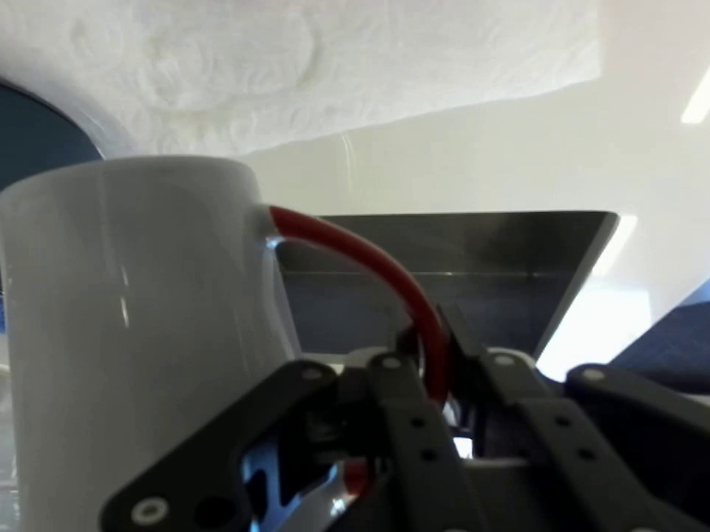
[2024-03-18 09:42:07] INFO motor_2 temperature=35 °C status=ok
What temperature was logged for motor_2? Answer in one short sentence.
The logged temperature for motor_2 was 35 °C.

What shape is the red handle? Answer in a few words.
A curved arc

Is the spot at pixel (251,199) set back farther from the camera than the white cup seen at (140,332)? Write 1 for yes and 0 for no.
1

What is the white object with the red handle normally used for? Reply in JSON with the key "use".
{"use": "holding drinks"}

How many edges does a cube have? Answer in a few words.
Twelve edges

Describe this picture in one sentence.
A black robotic gripper is at the red handle of a white mug, with a pale glossy surface, a dark rectangular recess and a white paper towel behind it.

